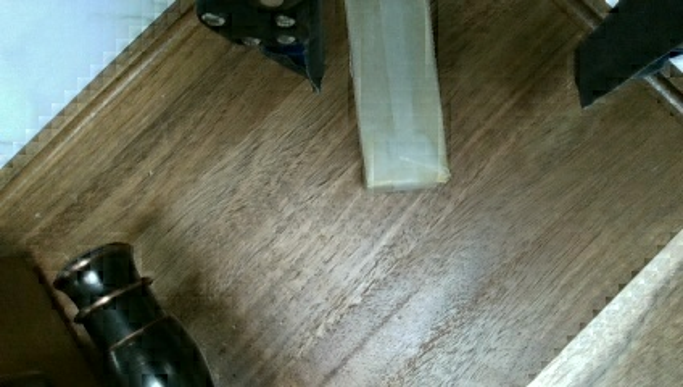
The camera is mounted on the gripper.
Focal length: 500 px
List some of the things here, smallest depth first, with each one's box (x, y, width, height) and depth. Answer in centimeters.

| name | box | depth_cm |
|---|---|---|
| black glossy bottle | [53, 243, 161, 144] | 14.6 |
| beige rectangular block | [346, 0, 103, 190] | 18.8 |

